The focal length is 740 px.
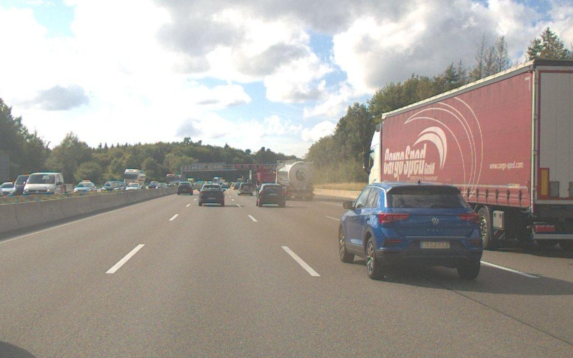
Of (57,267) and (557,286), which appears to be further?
(57,267)

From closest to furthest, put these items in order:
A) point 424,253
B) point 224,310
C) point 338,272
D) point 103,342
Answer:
point 103,342 → point 224,310 → point 424,253 → point 338,272

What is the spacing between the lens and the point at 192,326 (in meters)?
7.86

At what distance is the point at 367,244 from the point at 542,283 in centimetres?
277

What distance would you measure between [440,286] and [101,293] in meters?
5.02

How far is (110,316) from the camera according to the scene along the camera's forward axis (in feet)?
27.6

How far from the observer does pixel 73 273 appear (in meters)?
12.3

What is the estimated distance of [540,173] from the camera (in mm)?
15296

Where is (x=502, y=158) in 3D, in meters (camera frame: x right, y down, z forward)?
(4.88, -0.45, 17.26)

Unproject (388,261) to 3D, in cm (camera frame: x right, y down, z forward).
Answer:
(150, 116, 1109)

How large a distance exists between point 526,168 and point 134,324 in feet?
34.4

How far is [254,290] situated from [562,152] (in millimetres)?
7024

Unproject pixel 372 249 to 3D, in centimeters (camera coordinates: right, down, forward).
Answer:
(120, 95, 1062)

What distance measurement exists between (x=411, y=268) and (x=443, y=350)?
3.58 meters

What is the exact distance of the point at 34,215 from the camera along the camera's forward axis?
25.1 meters

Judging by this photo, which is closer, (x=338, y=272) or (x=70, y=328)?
(x=70, y=328)

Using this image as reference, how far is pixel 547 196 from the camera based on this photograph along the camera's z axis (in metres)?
15.0

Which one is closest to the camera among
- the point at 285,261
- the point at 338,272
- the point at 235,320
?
the point at 235,320

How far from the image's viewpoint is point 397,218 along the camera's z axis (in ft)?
36.3

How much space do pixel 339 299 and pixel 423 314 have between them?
4.27ft

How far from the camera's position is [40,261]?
45.7 feet

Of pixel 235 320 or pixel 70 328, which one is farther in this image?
pixel 235 320

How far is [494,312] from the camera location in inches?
359
